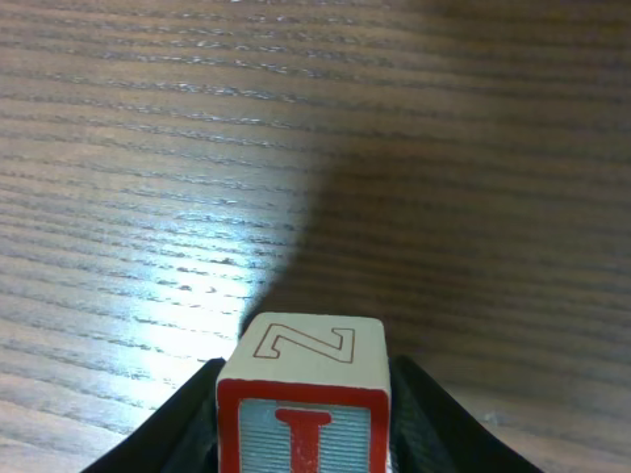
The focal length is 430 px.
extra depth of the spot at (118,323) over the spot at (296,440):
3.4cm
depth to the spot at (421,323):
9.9cm
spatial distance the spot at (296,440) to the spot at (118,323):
5.9cm
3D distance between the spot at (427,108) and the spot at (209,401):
7.3cm
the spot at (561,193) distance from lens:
9.1cm
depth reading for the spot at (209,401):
7.8cm
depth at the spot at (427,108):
9.0cm
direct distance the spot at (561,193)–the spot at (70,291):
11.8cm
